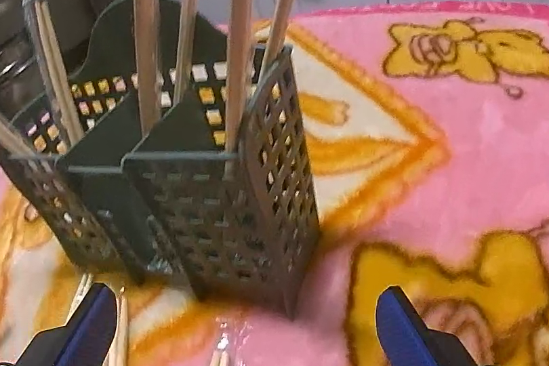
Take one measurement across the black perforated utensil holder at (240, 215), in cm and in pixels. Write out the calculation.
Actual span ≈ 12.3 cm
Edges: (202, 86), (240, 298)
Span in the image = √((240 − 202)² + (298 − 86)²) = 215 px
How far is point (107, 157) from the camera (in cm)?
23.4
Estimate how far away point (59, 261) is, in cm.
30.7
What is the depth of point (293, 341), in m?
0.207
